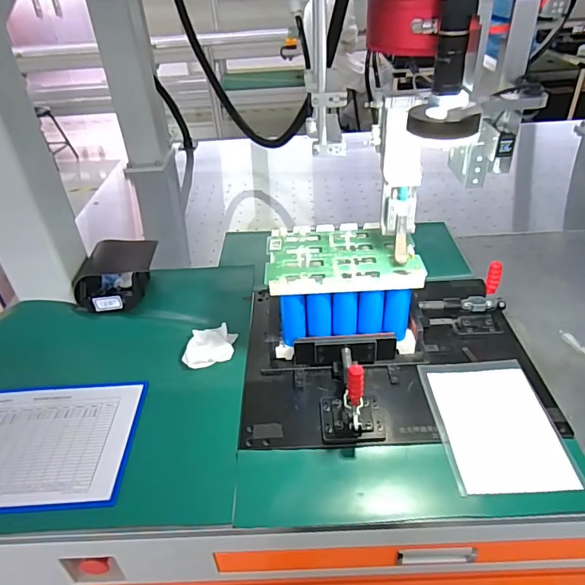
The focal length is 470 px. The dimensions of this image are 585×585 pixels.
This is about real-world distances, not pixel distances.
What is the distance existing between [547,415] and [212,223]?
0.90 m

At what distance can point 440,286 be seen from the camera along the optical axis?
0.95m

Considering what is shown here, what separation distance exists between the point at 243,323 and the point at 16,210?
0.45 meters

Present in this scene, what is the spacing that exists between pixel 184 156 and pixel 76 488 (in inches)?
58.41

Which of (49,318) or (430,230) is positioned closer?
(49,318)

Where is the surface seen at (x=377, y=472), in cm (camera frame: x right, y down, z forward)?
(11.7, 24.8, 63.6)

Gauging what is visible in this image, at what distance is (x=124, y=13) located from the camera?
1363 millimetres

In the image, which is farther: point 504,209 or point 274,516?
point 504,209

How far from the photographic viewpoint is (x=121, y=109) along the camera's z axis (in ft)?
4.99

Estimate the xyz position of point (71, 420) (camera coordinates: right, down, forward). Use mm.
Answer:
(-345, 201, 728)

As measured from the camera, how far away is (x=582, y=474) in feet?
1.98

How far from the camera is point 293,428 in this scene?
0.69 meters

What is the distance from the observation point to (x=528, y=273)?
977mm

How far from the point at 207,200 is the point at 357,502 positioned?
39.24 inches

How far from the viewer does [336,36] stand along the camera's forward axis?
40.62 inches

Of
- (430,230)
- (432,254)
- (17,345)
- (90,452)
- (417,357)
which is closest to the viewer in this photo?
(90,452)

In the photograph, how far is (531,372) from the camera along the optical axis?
746mm

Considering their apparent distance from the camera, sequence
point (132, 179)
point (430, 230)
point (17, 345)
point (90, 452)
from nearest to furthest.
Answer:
point (90, 452) → point (17, 345) → point (430, 230) → point (132, 179)

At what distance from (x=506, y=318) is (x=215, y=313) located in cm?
54.9

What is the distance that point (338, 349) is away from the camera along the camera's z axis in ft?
2.48

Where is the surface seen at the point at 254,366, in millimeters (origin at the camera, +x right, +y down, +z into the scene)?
(-66, 129, 802)

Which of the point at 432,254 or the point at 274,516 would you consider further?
the point at 432,254

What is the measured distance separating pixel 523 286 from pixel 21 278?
986mm
